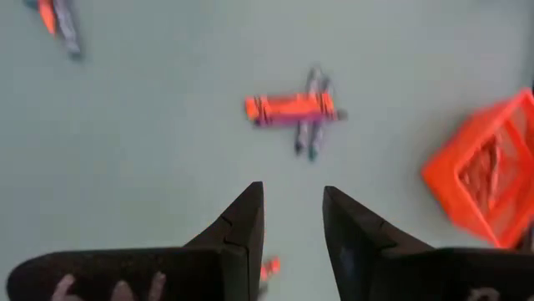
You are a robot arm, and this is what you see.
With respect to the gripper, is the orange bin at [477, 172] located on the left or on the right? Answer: Right.
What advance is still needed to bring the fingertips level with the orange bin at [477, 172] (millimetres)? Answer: About 196 millimetres.
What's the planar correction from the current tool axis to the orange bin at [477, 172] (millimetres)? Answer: Right by 236 millimetres, down by 80 millimetres.
